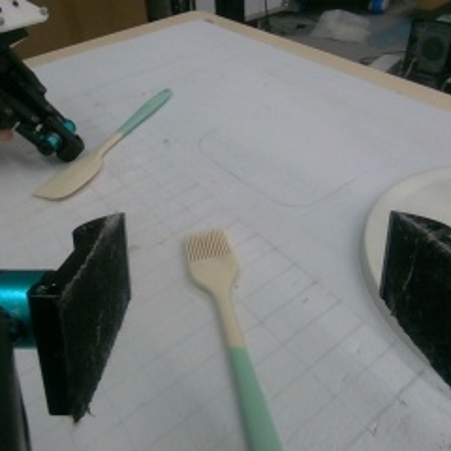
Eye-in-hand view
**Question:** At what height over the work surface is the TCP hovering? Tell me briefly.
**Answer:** The tool tip's height over the work surface is 13.1cm.

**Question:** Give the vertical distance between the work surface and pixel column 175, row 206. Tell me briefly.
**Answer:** Pixel column 175, row 206 is 0.0cm above the work surface.

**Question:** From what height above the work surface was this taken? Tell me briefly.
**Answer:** The lens's height over the work surface is 21.2cm.

